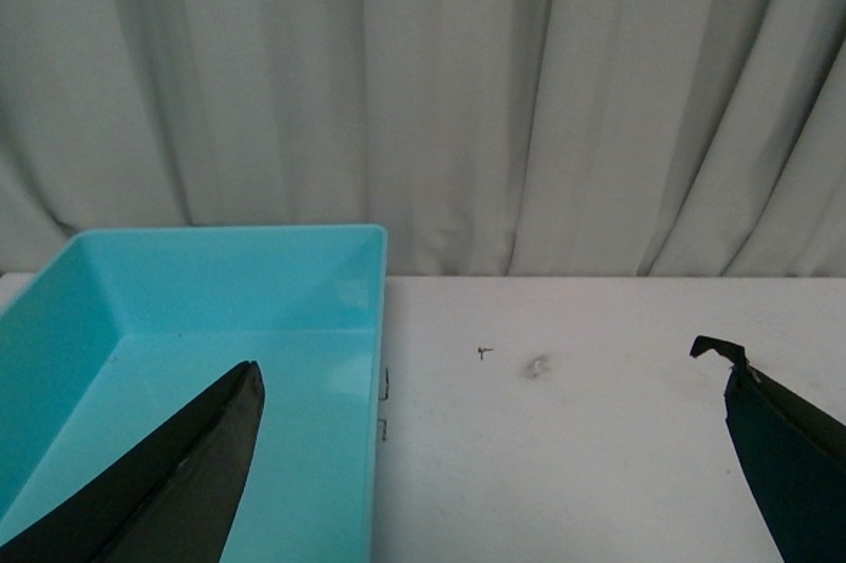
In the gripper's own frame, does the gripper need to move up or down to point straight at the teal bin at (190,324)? Down
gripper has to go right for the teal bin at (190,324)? No
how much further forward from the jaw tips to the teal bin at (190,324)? 30.7 cm
